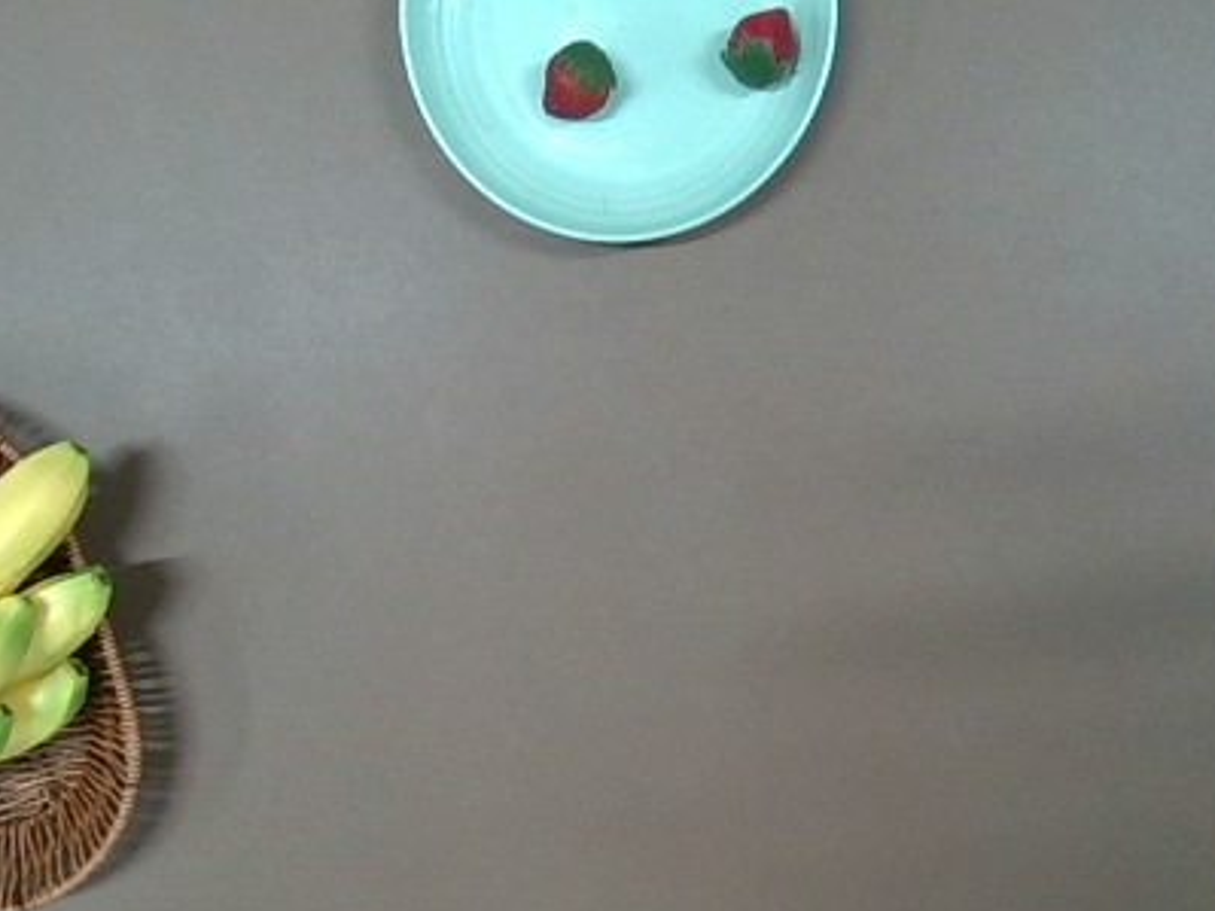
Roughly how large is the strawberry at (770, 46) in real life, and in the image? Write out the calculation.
Physical size ≈ 3.5 cm
Endpoints: (723, 59), (797, 40)
Apparent size = sqrt((797 - 723)^2 + (59 - 40)^2) = 76 px
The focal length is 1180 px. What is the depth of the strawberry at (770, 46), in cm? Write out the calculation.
Distance from the camera = focal length * physical size / apparent size = 1180 * 3.5 / 76 = 54.3 cm
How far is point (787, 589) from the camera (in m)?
0.609
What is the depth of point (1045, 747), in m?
0.625
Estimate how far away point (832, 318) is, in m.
0.581
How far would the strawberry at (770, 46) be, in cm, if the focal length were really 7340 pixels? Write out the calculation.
Distance from the camera = focal length * physical size / apparent size = 7340 * 3.5 / 76 = 338.0 cm
